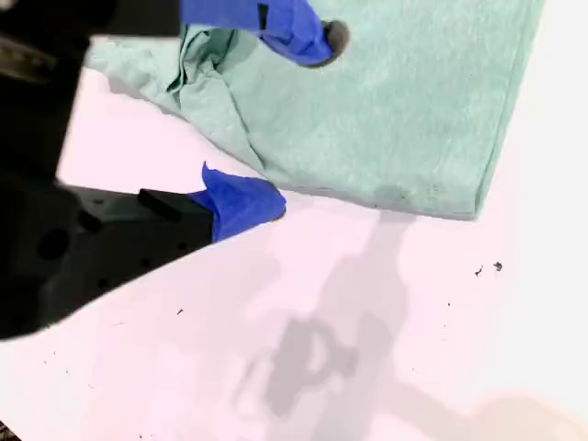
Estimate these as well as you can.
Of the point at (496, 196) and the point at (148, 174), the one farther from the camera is the point at (148, 174).
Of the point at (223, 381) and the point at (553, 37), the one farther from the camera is the point at (223, 381).
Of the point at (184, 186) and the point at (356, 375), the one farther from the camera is the point at (184, 186).
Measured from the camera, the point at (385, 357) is 15.0 cm away.
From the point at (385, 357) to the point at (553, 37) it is 13.9 cm.
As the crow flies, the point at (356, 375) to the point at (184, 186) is 15.9 cm.
